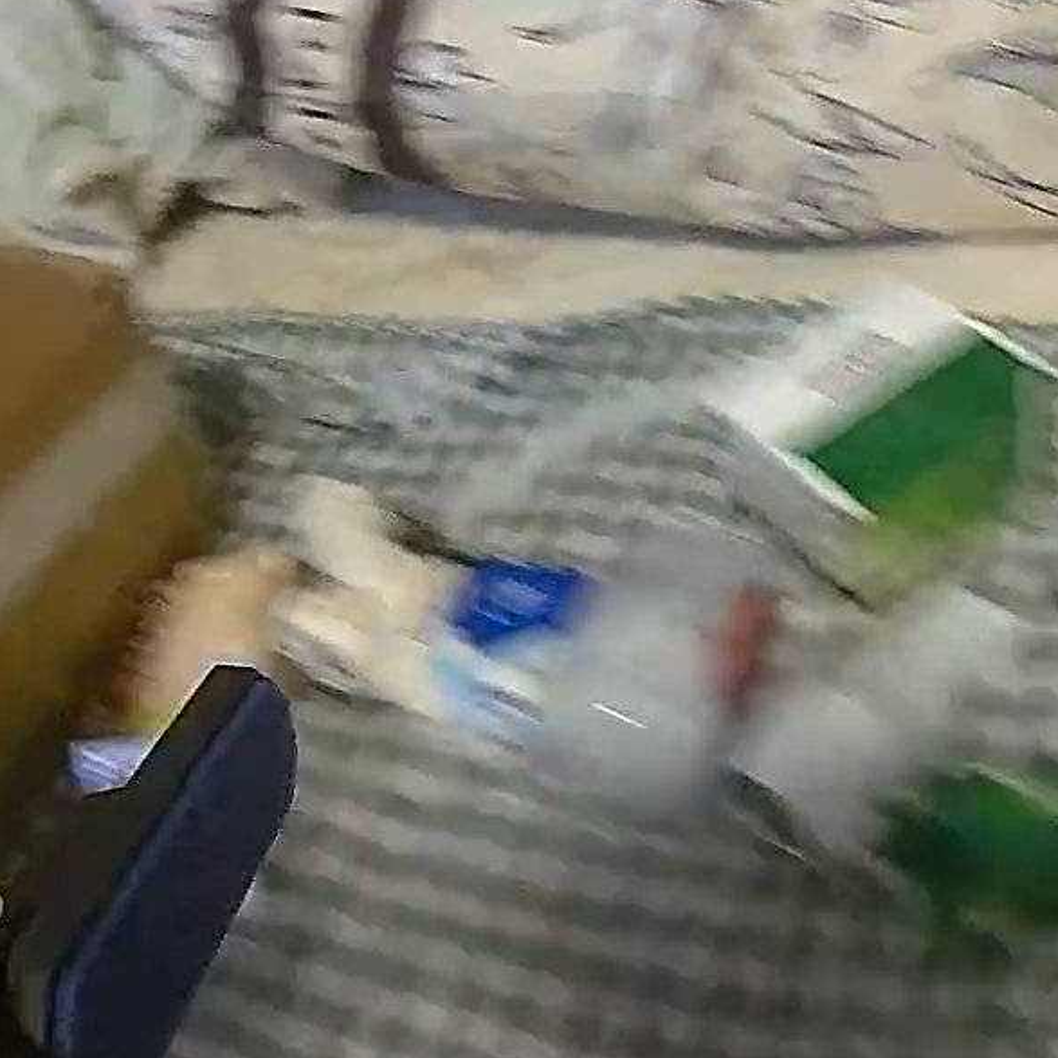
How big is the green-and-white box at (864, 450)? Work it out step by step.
Real size: about 9.9 cm
Edge pixels: (788, 538), (978, 321)
Apparent size = sqrt((978 - 788)^2 + (538 - 321)^2) = 288 px
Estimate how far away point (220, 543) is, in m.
0.473
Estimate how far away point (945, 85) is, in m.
0.504
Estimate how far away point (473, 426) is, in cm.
50.8
